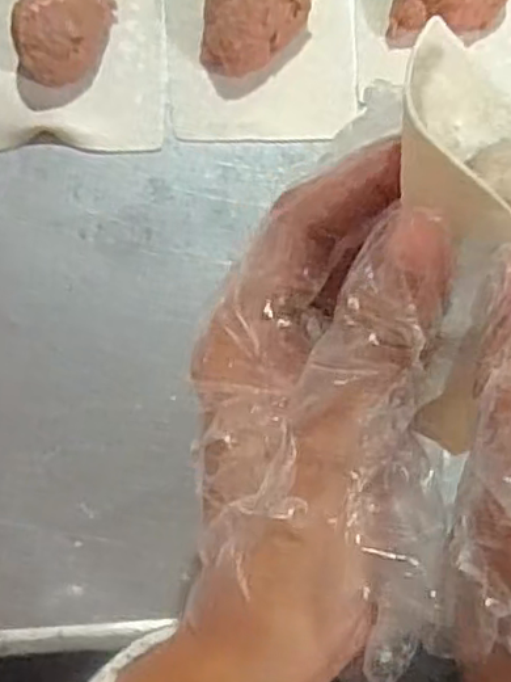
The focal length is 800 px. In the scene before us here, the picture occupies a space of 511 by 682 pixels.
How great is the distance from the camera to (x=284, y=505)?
17.8cm

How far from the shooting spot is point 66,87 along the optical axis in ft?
1.050

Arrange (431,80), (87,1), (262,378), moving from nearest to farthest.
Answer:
1. (431,80)
2. (262,378)
3. (87,1)

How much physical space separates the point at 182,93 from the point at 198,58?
1.5cm

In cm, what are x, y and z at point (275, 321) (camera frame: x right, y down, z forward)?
(0.5, -0.4, 19.2)

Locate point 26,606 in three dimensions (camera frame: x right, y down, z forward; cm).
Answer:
(-8.7, 10.2, 30.8)

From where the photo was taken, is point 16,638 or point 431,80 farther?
point 16,638

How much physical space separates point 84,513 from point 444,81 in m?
0.217

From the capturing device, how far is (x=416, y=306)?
6.63 inches

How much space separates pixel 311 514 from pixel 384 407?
0.030 metres

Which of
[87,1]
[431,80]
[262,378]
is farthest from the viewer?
[87,1]

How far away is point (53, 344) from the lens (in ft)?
1.041

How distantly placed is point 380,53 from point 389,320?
0.637ft

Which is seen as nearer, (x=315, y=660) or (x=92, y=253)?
(x=315, y=660)

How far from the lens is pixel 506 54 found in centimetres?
33.1

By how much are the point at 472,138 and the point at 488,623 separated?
106 millimetres

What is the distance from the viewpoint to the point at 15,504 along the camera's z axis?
31.1cm

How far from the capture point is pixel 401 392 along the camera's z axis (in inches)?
6.74

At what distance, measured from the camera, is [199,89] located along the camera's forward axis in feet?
1.061

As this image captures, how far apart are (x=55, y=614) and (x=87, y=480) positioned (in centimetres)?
5.2

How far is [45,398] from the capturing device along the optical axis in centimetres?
31.6

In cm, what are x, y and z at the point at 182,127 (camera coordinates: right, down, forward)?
(-2.8, -8.4, 32.2)

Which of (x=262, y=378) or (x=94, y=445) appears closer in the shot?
(x=262, y=378)
